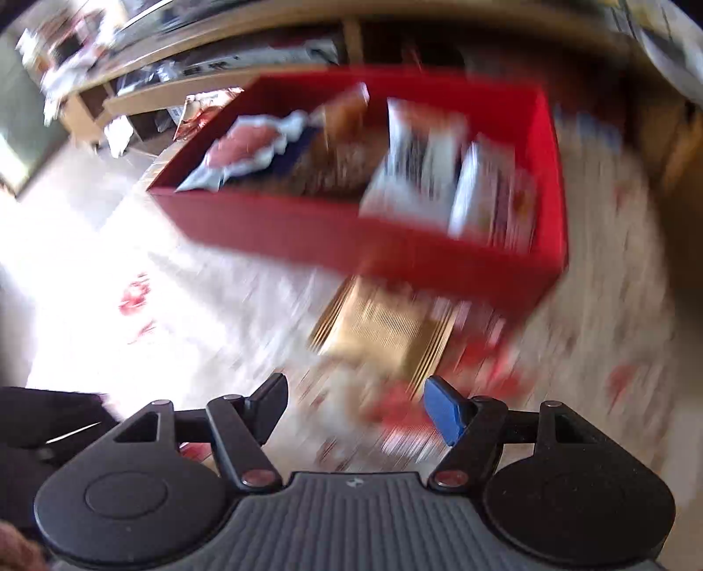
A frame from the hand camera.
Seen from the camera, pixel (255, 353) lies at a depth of 8.2 in.
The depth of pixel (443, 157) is 8.2 in.
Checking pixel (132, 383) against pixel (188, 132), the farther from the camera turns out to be pixel (188, 132).
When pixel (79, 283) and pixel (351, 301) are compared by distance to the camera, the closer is pixel (351, 301).
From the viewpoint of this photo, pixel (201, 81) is 14.7 in away.
